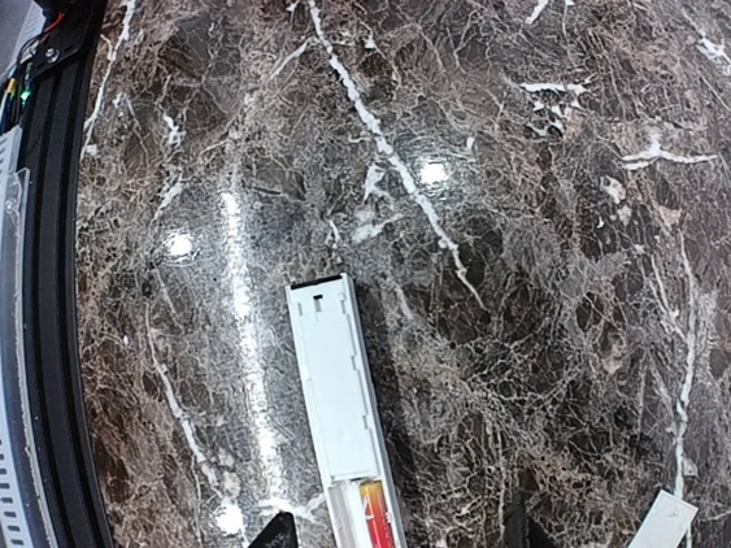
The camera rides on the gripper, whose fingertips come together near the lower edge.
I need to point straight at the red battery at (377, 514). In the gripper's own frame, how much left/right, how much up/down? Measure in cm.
left by 1.0 cm, down by 7.4 cm
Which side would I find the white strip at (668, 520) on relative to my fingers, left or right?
right
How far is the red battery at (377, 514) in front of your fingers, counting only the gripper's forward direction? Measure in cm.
6.3 cm
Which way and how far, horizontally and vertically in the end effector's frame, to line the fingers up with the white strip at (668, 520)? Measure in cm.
right by 14.1 cm, down by 9.3 cm
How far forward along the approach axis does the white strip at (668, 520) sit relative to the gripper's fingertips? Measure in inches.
2.3 in
